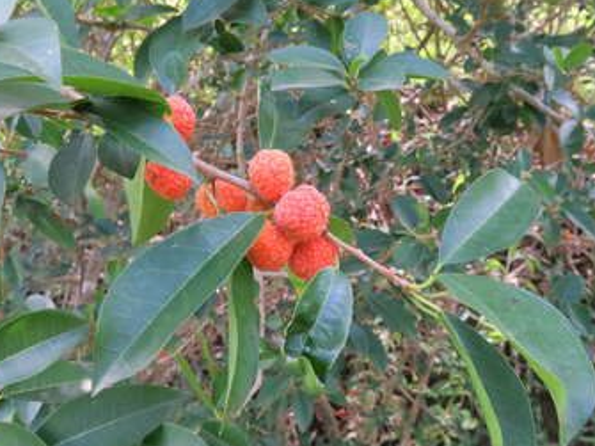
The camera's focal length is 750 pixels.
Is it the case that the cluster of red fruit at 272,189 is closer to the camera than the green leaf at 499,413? no
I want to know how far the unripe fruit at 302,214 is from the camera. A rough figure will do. about 0.26 m
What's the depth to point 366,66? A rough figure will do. about 0.34 m
